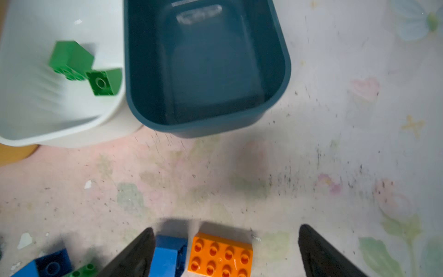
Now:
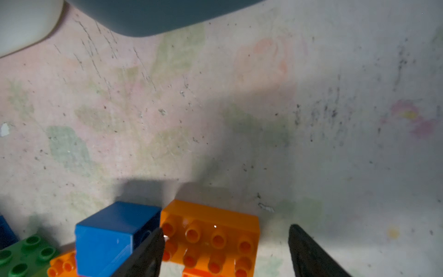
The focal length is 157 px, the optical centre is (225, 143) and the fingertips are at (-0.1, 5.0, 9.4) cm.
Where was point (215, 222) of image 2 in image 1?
[226, 244]
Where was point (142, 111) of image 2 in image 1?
[182, 175]
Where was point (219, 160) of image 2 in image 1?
[226, 206]
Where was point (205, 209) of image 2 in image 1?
[218, 238]
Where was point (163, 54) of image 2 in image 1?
[197, 145]
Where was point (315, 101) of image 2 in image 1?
[279, 172]
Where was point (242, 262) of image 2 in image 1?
[242, 272]
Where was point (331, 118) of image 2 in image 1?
[288, 182]
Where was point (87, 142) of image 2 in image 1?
[144, 193]
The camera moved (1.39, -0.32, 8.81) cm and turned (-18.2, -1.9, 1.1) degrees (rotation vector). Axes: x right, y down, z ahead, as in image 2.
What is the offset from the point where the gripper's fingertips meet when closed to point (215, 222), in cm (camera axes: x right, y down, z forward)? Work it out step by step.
In image 1: (226, 244)
Lens distortion: small, but non-square pixels can throw off triangulation
Depth ≈ 9.6 cm
Right of the camera ≈ -0.6 cm
Down from the camera ≈ 4.5 cm
Offset = (right, down, depth) - fingertips = (-0.6, 4.5, 9.6) - (-0.1, 5.0, 9.4) = (-0.5, -0.5, 0.2) cm
Between the fingers? yes
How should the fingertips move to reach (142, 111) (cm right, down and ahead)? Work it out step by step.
In image 1: (182, 175)
Lens distortion: small
Corrected for the turn = (182, 175) rotated by (18.2, 1.9, -1.1) degrees = (188, 125)
Shift in x = 188 - 142 = 46 px
Pixels from centre = 188 - 225 = -37 px
Depth = (focal length × move right - pixels from centre × move ahead) / shift = (157 × 1.39 - (-37) × 8.81) / 46 = (218.23 - (-325.97)) / 46 = 544.2 / 46 = 11.8 cm
Right of the camera = (x - centre x) × depth / focal length = (142 - 225) × 11.8 / 157 = -6.2 cm
Down from the camera = (y - centre y) × depth / focal length = (111 - 143) × 11.8 / 157 = -2.4 cm
Offset = (right, down, depth) - fingertips = (-6.2, -2.4, 11.8) - (-0.1, 5.0, 9.4) = (-6.1, -7.4, 2.4) cm
Between the fingers? no
